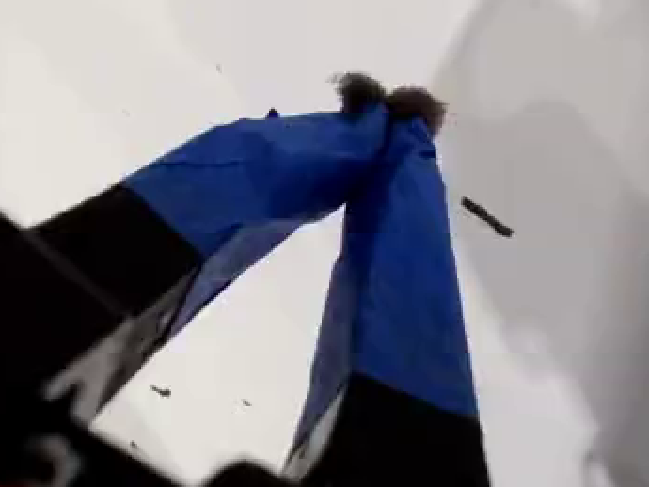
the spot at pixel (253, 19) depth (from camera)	27.1 cm
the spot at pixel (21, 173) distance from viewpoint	37.3 cm
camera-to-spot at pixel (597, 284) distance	21.0 cm
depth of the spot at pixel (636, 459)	21.1 cm
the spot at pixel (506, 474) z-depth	23.6 cm
